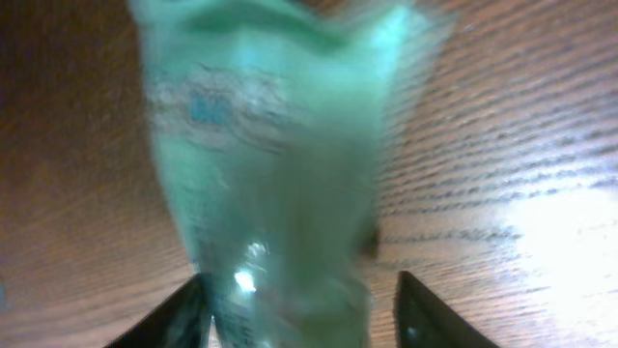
Q1. What is the distance between the camera and the surface at x=107, y=249? Round it. Tell me briefly.
A1. I'd say 13 cm.

Q2. what is distance between the surface at x=359, y=285 and the surface at x=73, y=130
Round it. Tell me briefly.
A2. approx 12 cm

Q3. Work out whether the surface at x=73, y=130 or the surface at x=578, y=55 is the more distant one. Tell me briefly.
A3. The surface at x=73, y=130.

Q4. Compute the norm of the vector from the surface at x=547, y=208 to the surface at x=107, y=249. Round it. Tell me briefly.
A4. Looks like 16 cm.

Q5. Can you tell how far the surface at x=359, y=285 is from the camera? Round it. Tell me briefly.
A5. 11 cm from the camera.

